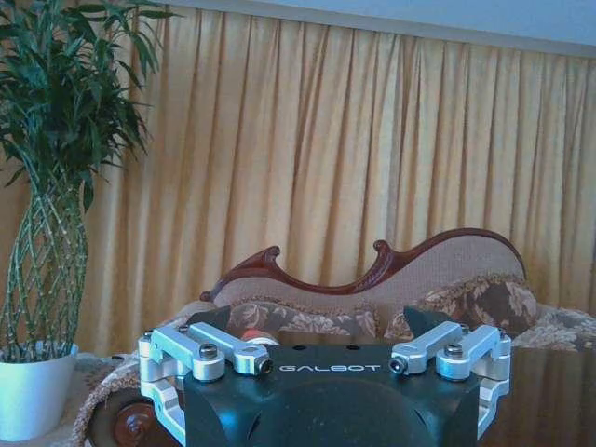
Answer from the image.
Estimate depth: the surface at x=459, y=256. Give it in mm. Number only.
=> 1897
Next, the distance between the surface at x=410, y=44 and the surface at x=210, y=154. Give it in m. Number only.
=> 1.543
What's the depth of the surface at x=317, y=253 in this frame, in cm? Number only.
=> 242.7
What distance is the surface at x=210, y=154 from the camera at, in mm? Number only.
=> 2376
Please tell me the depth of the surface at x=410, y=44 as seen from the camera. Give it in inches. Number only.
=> 98.1
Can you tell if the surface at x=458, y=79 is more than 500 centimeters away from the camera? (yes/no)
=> No.
